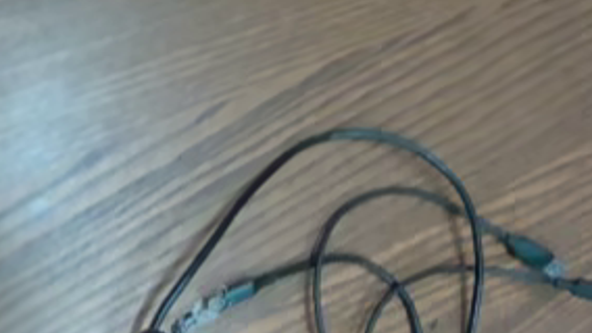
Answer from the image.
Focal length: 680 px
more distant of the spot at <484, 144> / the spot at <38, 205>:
The spot at <484, 144>
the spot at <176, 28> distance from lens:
0.379 metres
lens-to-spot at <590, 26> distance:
0.528 metres
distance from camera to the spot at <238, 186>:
0.389 metres
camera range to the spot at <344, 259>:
0.415 metres
